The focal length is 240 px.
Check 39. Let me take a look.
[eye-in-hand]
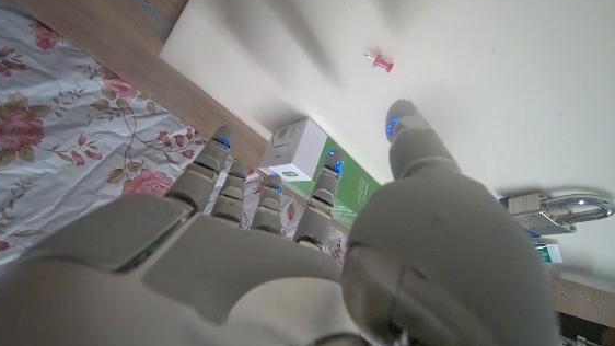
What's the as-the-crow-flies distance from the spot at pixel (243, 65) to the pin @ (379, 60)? About 14.2cm
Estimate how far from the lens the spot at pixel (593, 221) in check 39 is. About 25.0cm
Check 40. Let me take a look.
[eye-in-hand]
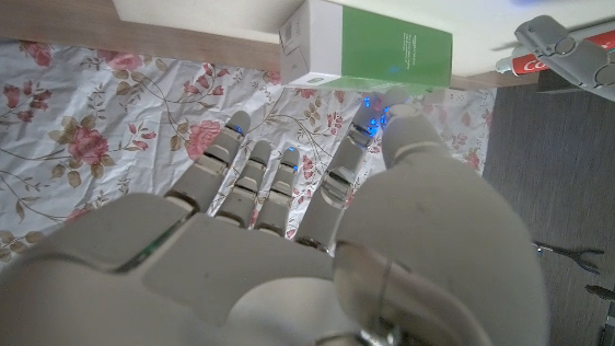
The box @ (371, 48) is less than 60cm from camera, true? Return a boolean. True
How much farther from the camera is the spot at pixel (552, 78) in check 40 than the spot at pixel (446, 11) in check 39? 33.1cm
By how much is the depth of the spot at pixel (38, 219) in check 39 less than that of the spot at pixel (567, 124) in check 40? 129.8cm
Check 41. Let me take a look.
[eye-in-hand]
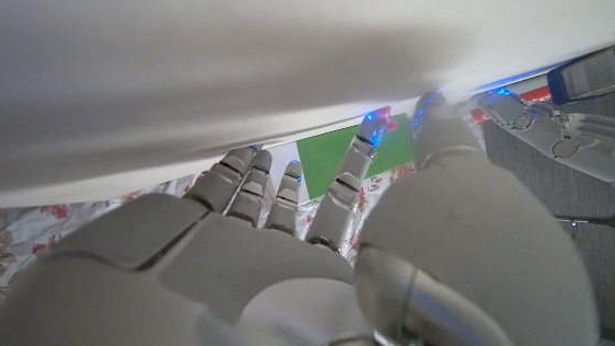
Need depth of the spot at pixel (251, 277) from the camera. About 5.9cm
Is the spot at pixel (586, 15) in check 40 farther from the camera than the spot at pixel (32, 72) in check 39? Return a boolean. False
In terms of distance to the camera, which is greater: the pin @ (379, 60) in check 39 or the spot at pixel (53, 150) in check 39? The spot at pixel (53, 150) in check 39
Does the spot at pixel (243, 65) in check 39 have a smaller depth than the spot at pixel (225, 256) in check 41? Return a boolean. False
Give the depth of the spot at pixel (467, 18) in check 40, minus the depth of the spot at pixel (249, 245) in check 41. 19.3cm
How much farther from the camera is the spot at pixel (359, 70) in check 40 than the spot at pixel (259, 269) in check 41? 18.6cm
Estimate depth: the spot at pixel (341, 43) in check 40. About 23.3cm
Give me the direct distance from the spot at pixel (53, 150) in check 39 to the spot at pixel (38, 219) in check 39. About 10.3cm
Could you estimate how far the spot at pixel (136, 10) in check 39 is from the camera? About 26.0cm
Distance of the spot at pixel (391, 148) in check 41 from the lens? About 32.1cm
